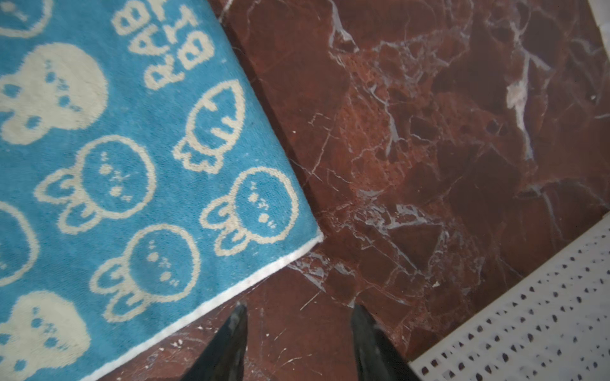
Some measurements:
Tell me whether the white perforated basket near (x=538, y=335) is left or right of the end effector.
right
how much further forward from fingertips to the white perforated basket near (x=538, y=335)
3.1 cm
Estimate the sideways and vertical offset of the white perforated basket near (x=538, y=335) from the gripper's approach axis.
right 17.5 cm, down 6.8 cm
